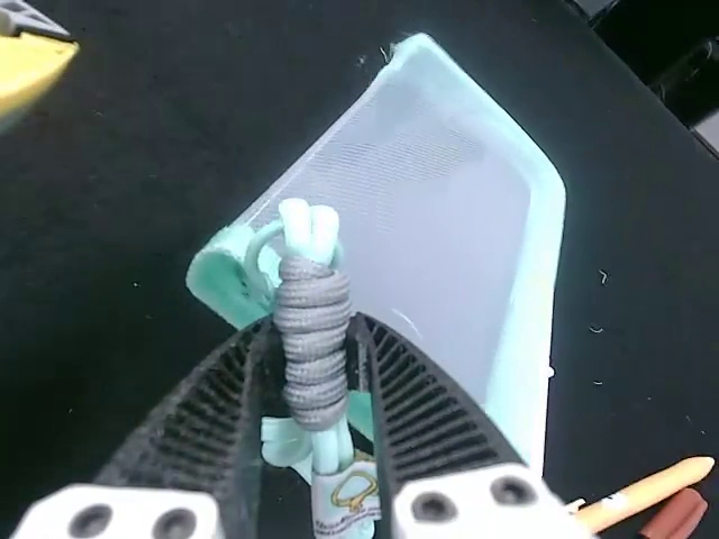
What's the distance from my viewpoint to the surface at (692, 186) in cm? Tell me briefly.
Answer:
35.0 cm, roughly.
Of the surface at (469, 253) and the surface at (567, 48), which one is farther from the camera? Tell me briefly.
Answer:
The surface at (567, 48) sits farther back.
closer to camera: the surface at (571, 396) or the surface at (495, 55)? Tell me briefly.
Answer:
The surface at (571, 396) sits closer.
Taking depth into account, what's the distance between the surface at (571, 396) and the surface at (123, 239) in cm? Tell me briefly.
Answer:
That's roughly 22.6 cm.
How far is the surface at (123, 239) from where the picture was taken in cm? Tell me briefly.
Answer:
Estimated at 21.7 cm.
